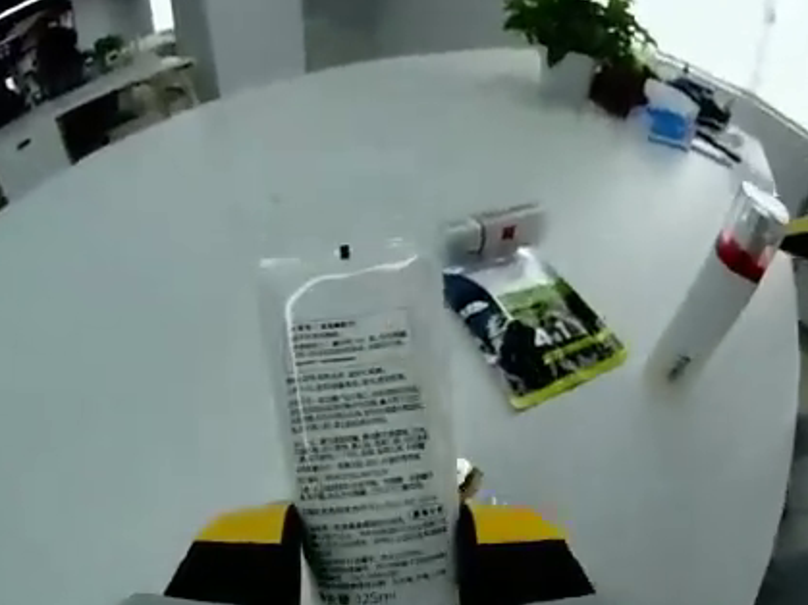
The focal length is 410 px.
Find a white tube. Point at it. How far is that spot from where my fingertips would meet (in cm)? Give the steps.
Where the fingertips would meet: at (359, 489), depth ≈ 12.4 cm
White tube: at (361, 494), depth ≈ 9.6 cm
Forward = object depth - fingertip depth = 9.6 - 12.4 = -2.8 cm
Right of the fingertips ≈ 0.1 cm
Down from the fingertips ≈ -1.0 cm
Straight-line distance = √(forward² + right² + down²) = √((-2.8)² + 0.1² + (-1.0)²) = 3.0 cm
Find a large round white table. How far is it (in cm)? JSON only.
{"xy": [114, 340], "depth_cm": 31.1}
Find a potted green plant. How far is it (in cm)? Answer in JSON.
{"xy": [581, 22], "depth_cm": 61.9}
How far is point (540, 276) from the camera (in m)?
0.34
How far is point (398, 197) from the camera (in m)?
0.44
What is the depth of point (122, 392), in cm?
27.5
